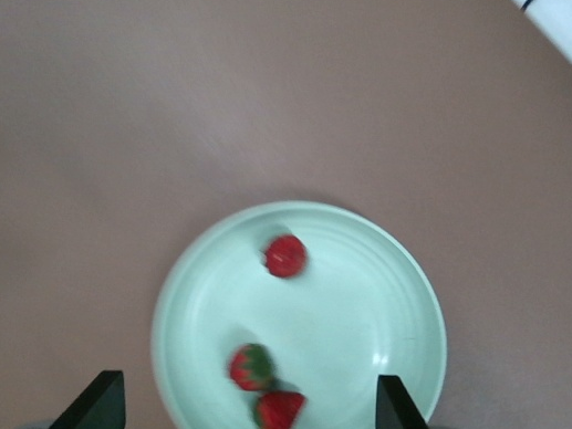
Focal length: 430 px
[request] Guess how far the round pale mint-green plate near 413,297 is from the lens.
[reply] 29.8 cm
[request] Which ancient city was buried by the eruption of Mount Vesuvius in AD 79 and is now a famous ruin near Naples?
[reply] Pompeii
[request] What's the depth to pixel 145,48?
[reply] 32.7 cm
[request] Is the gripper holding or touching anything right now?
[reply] No, the gripper doesn't appear to be holding anything.
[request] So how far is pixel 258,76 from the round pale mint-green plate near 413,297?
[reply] 19.5 cm
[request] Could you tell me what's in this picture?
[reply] Three red strawberries sit on a round pale mint-green plate on a plain brownish surface, with two dark gripper fingers at the bottom edge and a white object in the top right corner.
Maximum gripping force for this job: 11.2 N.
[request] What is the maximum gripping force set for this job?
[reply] The maximum gripping force is set to 11.2 N.
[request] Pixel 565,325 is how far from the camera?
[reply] 30.4 cm
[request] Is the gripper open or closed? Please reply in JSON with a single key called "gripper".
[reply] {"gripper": "open"}
